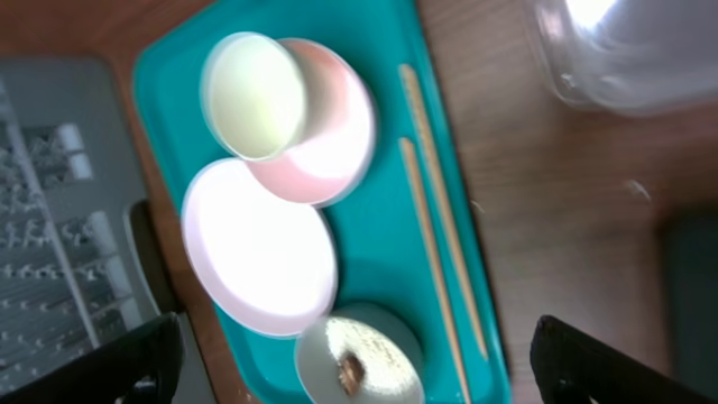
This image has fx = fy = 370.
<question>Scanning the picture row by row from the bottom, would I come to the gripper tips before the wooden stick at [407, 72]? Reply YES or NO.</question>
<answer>YES.</answer>
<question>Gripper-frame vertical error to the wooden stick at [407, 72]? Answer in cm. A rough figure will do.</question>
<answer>The TCP, moving up or down in the tool frame to center on the wooden stick at [407, 72], needs to go 5cm up.</answer>
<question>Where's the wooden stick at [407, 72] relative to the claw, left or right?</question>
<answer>Going by the photo, right.</answer>
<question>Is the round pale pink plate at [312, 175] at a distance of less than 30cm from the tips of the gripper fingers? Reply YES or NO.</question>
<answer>YES</answer>
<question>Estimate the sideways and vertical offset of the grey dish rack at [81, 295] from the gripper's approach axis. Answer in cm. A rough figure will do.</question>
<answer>Aligning the claw with the grey dish rack at [81, 295] in gripper coordinates takes 29cm to the left and 17cm down.</answer>
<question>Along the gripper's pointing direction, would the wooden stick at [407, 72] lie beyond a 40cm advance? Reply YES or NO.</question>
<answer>NO</answer>
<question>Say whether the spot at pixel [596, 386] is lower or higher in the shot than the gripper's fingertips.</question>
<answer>The spot at pixel [596, 386] is lower in the shot.</answer>
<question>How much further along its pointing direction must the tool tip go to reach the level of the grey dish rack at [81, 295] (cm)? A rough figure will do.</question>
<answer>23cm ahead.</answer>
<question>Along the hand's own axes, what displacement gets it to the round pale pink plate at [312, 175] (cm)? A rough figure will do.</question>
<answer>Move 4cm to the left, 4cm down and 21cm forward.</answer>
